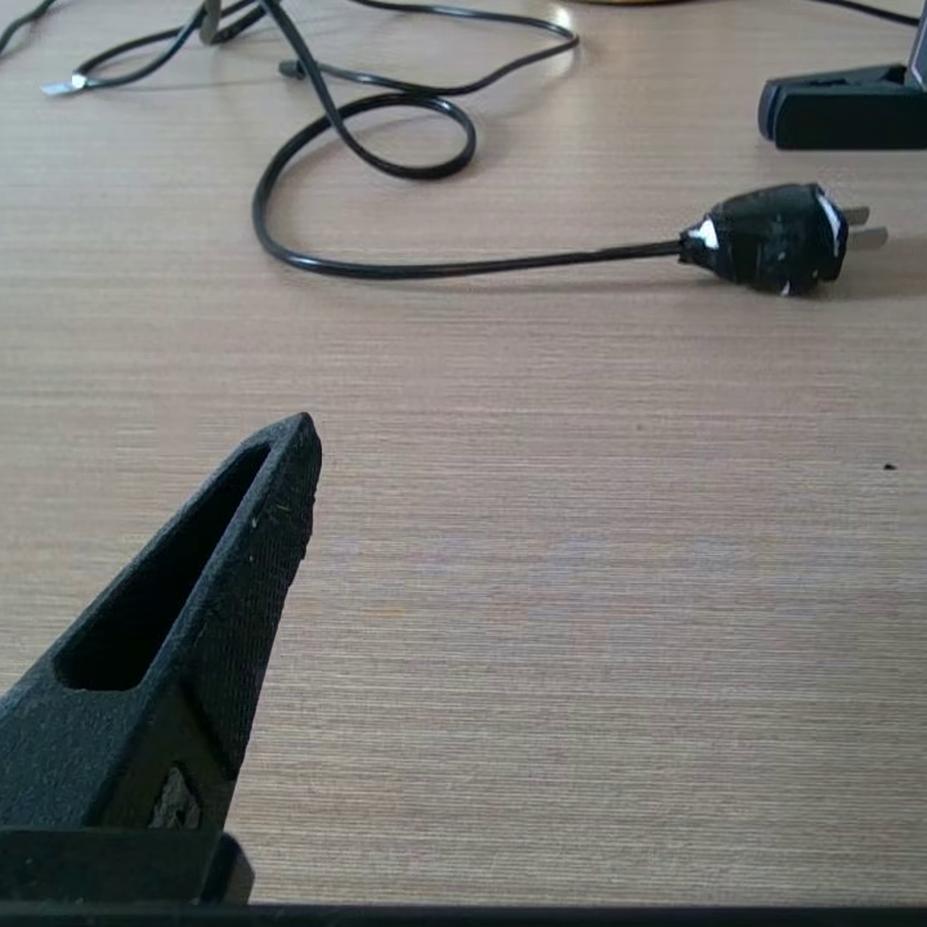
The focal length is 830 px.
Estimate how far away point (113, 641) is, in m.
0.078
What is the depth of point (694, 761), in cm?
14.5
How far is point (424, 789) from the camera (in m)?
0.143
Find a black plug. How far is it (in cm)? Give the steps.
Position in the image: (771, 236)
Endpoints: (680, 245), (886, 234)
Apparent size = √((886 − 680)² + (245 − 234)²) = 206 px
Physical size ≈ 5.8 cm
Distance from the camera = focal length × physical size ÷ apparent size = 830 × 5.8 ÷ 206 = 23.4 cm
